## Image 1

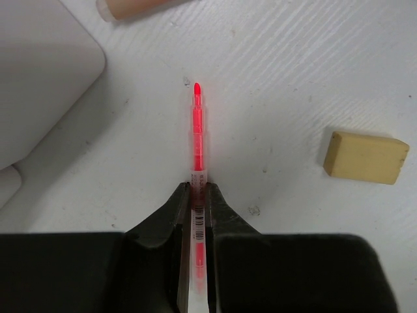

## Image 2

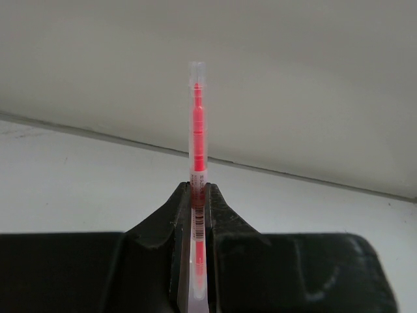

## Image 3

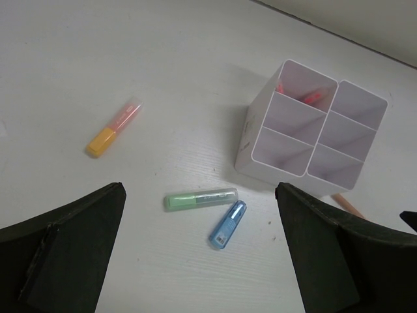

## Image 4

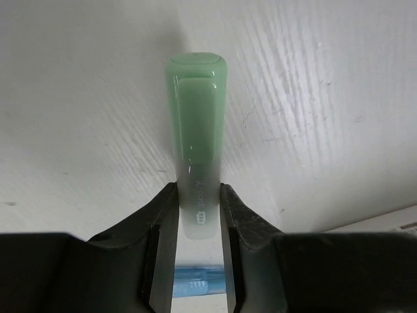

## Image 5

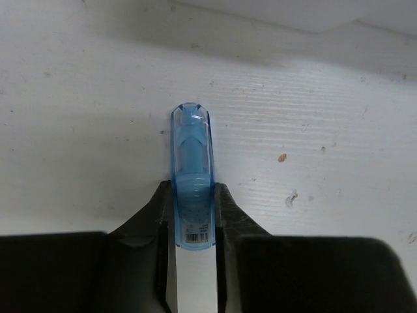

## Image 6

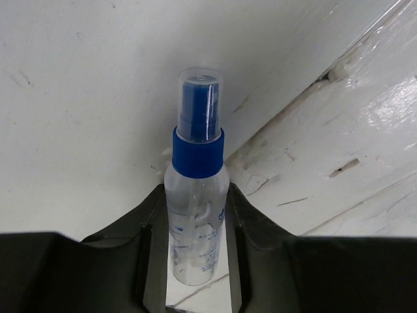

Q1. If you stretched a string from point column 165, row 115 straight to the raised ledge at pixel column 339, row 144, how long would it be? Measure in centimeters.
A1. 9 centimetres

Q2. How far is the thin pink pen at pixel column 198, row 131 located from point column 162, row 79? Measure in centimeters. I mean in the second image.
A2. 33 centimetres

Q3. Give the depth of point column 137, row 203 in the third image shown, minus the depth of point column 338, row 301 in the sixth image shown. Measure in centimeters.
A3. 35 centimetres

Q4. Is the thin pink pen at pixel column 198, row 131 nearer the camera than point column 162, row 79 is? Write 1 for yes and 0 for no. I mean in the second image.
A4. 1

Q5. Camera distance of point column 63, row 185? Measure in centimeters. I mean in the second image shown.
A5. 41 centimetres

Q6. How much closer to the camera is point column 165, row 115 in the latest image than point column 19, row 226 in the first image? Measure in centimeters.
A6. 6 centimetres

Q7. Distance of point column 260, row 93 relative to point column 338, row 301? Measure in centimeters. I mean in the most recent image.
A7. 9 centimetres

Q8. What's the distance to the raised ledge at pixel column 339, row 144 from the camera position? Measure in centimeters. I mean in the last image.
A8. 13 centimetres

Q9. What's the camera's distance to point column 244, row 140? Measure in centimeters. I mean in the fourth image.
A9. 16 centimetres

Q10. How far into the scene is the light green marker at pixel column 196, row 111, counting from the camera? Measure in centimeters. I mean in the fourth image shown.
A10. 10 centimetres

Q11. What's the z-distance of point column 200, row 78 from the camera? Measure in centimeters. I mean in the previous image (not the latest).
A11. 13 centimetres

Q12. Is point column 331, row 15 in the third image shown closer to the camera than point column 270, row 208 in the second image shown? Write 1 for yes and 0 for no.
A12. 0

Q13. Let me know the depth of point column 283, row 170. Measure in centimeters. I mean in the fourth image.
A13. 17 centimetres

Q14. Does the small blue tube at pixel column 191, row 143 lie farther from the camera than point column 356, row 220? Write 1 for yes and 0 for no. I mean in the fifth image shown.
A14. 0

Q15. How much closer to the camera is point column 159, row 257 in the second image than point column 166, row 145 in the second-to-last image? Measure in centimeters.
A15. 9 centimetres

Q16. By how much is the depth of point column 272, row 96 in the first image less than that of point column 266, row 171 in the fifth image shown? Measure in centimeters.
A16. 2 centimetres

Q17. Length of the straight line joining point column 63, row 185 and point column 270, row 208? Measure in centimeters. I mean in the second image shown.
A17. 36 centimetres

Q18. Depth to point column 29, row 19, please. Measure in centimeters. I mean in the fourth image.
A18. 12 centimetres

